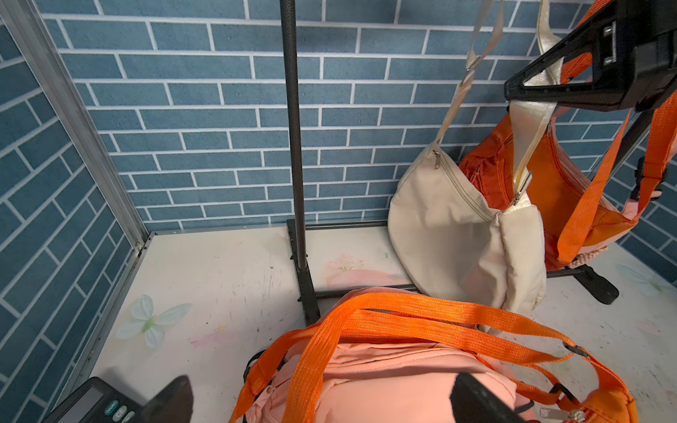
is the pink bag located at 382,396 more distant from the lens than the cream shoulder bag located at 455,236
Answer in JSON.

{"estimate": false}

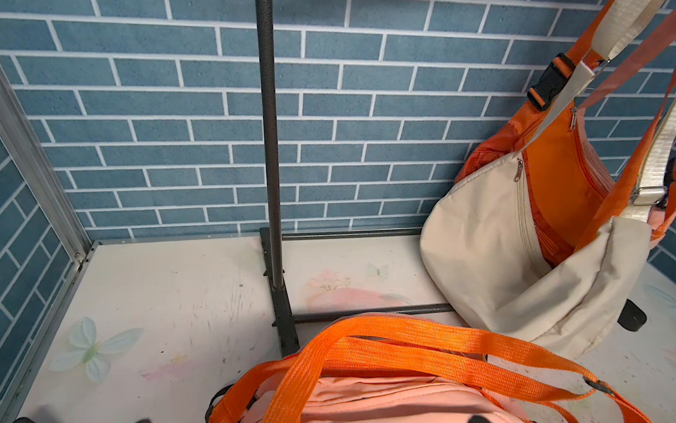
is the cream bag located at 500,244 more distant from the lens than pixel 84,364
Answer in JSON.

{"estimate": true}

